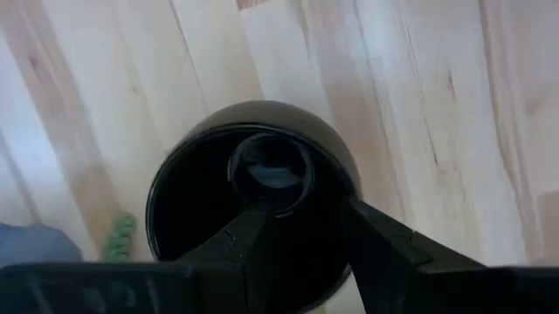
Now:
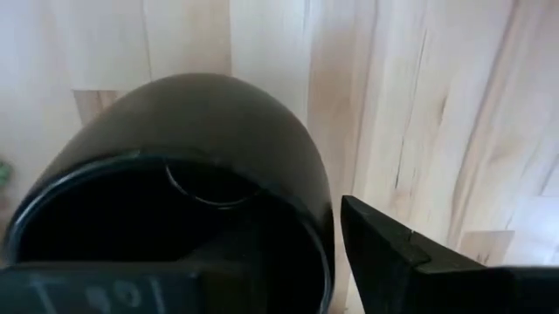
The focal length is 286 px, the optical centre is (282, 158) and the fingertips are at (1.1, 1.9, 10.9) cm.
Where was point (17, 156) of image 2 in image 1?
[134, 206]
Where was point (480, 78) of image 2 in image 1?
[476, 45]
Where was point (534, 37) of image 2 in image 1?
out of view
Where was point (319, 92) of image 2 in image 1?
[336, 99]
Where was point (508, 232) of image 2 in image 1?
out of view
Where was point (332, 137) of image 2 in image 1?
[359, 133]
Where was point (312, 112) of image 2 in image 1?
[336, 117]
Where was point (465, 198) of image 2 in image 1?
[517, 156]
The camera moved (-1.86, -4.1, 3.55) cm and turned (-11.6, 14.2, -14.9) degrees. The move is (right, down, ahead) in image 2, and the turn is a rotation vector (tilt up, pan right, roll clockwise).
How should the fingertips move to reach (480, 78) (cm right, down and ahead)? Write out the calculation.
In image 1: (476, 45)
Lens distortion: small
With the camera's turn undone = (476, 45) rotated by (11.6, -14.2, 14.9) degrees = (424, 38)
Disparity in x = 424 - 480 = -56 px
Pixels from centre = 424 - 282 = 142 px
Depth = (focal length * move right - pixels from centre * move ahead) / disparity = (286 * (-1.86) - 142 * 3.55) / (-56) = (-531.96 - 504.1) / (-56) = -1036.06 / (-56) = 18.5 cm
Right of the camera: about 13.0 cm
Down from the camera: about -5.3 cm
Offset = (right, down, depth) - fingertips = (13.0, -5.3, 18.5) - (1.1, 1.9, 10.9) = (11.9, -7.2, 7.6) cm
Between the fingers? no
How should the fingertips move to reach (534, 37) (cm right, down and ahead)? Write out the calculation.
In image 1: out of view, so can't triangulate
Depth: about 17.7 cm
Right of the camera: about 15.8 cm
Down from the camera: about -7.6 cm
Offset = (right, down, depth) - fingertips = (15.8, -7.6, 17.7) - (1.1, 1.9, 10.9) = (14.7, -9.5, 6.8) cm
Between the fingers? no
